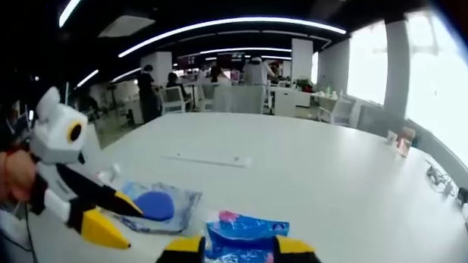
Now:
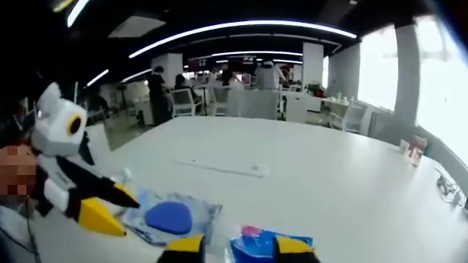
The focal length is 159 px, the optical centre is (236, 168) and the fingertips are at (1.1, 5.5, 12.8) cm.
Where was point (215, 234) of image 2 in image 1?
[193, 219]
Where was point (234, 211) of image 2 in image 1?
[214, 198]
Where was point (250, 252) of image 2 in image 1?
[226, 234]
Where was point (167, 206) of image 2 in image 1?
[151, 196]
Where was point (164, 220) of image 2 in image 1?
[148, 208]
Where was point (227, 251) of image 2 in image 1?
[204, 234]
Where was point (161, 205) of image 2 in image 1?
[145, 195]
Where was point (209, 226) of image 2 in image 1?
[188, 212]
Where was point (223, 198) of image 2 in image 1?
[205, 187]
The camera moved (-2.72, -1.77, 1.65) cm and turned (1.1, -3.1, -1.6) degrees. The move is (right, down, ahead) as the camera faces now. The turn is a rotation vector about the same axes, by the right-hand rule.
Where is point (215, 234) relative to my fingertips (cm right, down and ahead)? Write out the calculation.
Same point in image 1: (193, 219)
Lens distortion: too large to triangulate
Estimated depth: about 27.2 cm
Right of the camera: about -3.8 cm
Down from the camera: about 12.3 cm
From the fingertips = (right, down, depth) - fingertips = (-3.8, 12.3, 27.2) - (1.1, 5.5, 12.8) = (-4.9, 6.8, 14.4) cm
Would the fingertips close on that exact spot? no
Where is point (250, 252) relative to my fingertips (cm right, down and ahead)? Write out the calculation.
Same point in image 1: (226, 234)
Lens distortion: too large to triangulate
Estimated depth: about 21.2 cm
Right of the camera: about 2.1 cm
Down from the camera: about 12.5 cm
From the fingertips = (right, down, depth) - fingertips = (2.1, 12.5, 21.2) - (1.1, 5.5, 12.8) = (1.0, 7.0, 8.4) cm
Would the fingertips close on that exact spot? no
